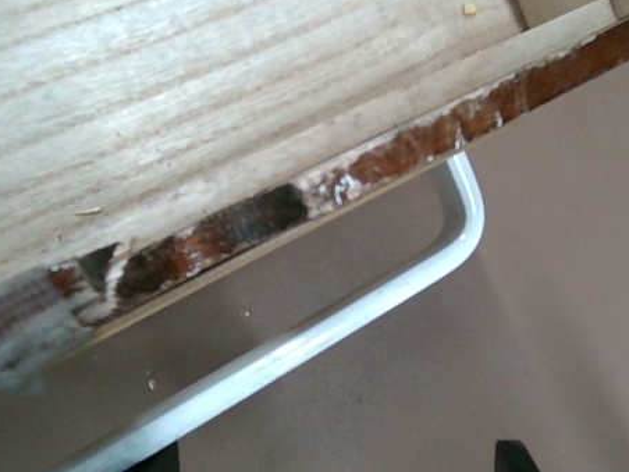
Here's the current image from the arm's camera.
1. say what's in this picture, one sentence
A close-up of a pale wooden drawer or box with a worn reddish-brown edge and a shiny silver-white bar handle, over a plain brownish surface.
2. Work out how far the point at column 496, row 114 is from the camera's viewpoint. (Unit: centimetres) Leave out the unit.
12.3
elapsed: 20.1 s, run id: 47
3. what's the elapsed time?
The elapsed time is 20.1 s.
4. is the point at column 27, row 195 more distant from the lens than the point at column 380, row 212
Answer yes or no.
no
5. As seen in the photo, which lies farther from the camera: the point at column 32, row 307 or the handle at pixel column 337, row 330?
handle at pixel column 337, row 330
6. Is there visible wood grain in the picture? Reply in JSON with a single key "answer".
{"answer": "yes"}
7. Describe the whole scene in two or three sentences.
A pale, grained wooden surface, probably the inside of a drawer or box, fills the upper left, and its edge has patchy, chipped reddish-brown finish. A smooth silver-white bar handle sticks out from that edge over a plain brownish surface. Two dark tips, likely the gripper's, show at the bottom of the frame.
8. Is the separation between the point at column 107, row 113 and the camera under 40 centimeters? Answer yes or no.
yes
